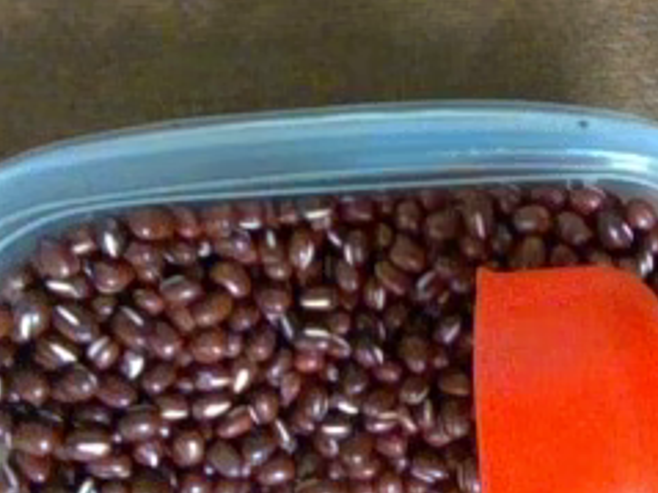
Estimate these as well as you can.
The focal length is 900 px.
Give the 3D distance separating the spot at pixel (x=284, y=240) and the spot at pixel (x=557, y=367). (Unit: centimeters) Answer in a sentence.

The spot at pixel (x=284, y=240) and the spot at pixel (x=557, y=367) sit about 6.3 cm from each other.

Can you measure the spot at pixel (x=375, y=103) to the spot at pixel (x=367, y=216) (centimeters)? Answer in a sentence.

A string stretched from the spot at pixel (x=375, y=103) to the spot at pixel (x=367, y=216) would measure 5.7 cm.

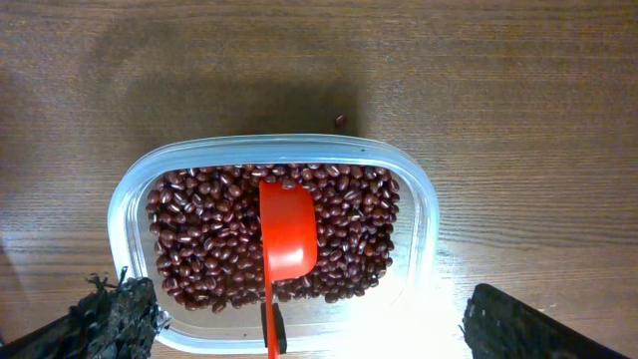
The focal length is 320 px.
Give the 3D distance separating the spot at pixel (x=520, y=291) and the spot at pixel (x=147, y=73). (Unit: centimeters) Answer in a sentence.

The spot at pixel (x=520, y=291) and the spot at pixel (x=147, y=73) sit about 33.4 cm from each other.

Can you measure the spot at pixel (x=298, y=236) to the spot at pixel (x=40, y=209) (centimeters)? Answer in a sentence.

A string stretched from the spot at pixel (x=298, y=236) to the spot at pixel (x=40, y=209) would measure 18.8 cm.

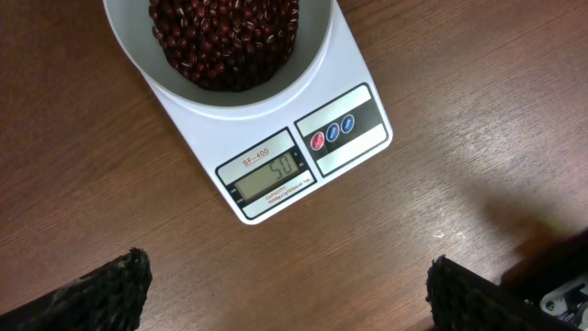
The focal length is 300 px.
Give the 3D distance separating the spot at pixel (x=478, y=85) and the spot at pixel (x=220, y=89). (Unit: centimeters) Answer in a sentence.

The spot at pixel (x=478, y=85) and the spot at pixel (x=220, y=89) sit about 23.8 cm from each other.

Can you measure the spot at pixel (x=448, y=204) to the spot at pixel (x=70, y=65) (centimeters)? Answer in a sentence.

A string stretched from the spot at pixel (x=448, y=204) to the spot at pixel (x=70, y=65) would measure 35.7 cm.

